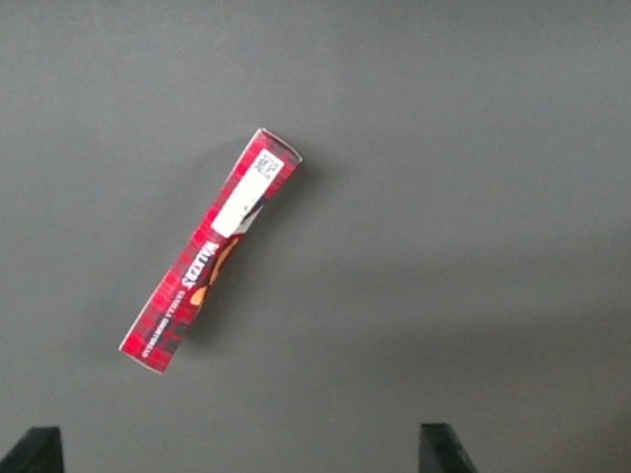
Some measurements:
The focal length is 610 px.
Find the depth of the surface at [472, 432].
627 mm
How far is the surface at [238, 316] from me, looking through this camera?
572 mm
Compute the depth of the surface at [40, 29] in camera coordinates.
518 mm
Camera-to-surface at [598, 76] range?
554 mm
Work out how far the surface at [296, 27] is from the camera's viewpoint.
530 mm
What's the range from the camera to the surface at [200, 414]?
586 mm
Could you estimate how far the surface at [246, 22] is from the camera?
527 mm
